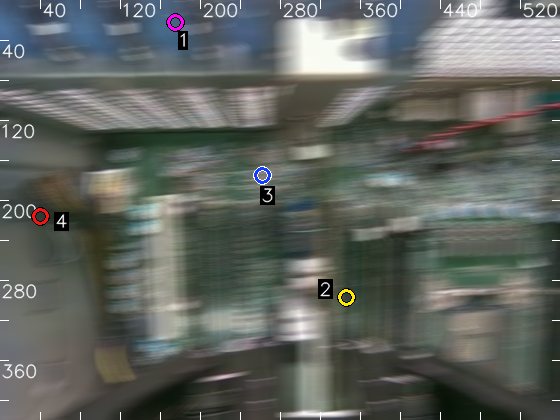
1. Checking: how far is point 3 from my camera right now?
It's 21.2cm away.
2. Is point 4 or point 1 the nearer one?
Point 1 is closer to the camera.
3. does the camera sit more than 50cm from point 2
No.
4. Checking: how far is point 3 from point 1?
Looks like 12.8cm.
